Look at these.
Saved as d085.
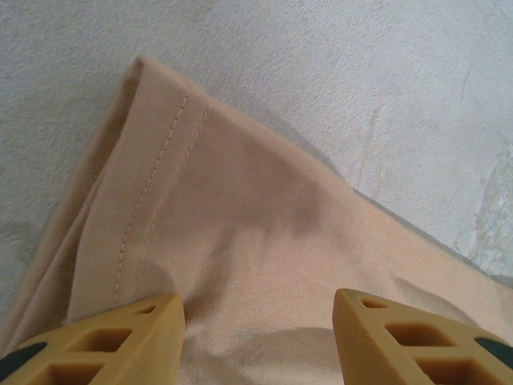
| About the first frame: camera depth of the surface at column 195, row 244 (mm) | 99 |
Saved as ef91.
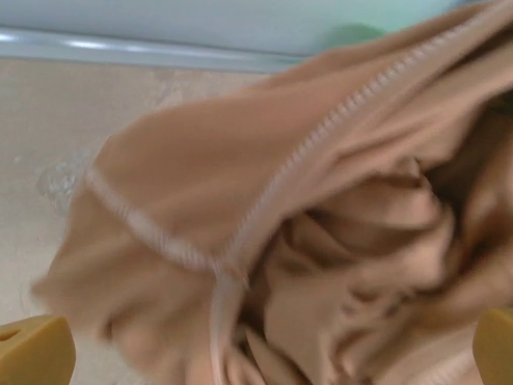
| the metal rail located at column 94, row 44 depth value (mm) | 454 |
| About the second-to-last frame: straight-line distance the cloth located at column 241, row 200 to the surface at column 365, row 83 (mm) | 75 |
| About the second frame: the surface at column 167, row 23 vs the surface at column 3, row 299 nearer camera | surface at column 3, row 299 |
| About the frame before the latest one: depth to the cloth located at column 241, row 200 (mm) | 105 |
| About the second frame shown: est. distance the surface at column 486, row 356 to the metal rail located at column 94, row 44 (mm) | 480 |
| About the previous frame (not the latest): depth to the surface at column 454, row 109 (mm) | 168 |
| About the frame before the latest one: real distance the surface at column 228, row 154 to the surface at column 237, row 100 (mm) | 18 |
